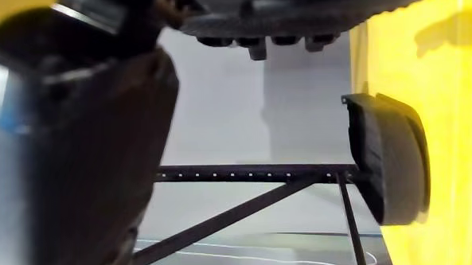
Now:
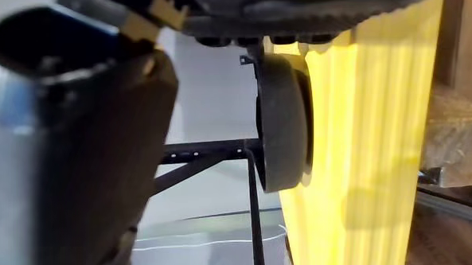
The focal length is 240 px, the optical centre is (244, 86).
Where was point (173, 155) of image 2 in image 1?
[269, 174]
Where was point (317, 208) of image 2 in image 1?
[446, 244]
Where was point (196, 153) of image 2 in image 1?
[288, 174]
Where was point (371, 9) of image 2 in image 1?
on the gripper
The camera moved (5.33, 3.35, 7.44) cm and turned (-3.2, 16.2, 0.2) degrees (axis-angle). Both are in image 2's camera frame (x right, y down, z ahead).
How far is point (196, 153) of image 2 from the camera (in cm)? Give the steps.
Match in image 1: (288, 174)
Lens distortion: small
Corrected for the turn = (288, 174) rotated by (3.2, -16.2, -0.2) degrees = (220, 158)
Parallax in x = 220 - 196 = 24 px
Pixels from centre = 220 - 244 = -24 px
Depth = (focal length * move right - pixels from centre * move ahead) / parallax = (240 * 5.33 - (-24) * 7.44) / 24 = (1279.2 - (-178.56)) / 24 = 1457.76 / 24 = 60.7 cm
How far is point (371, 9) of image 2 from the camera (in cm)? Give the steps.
Match in image 1: it moves with the camera, so can't triangulate
Estimated depth ≈ 6.0 cm
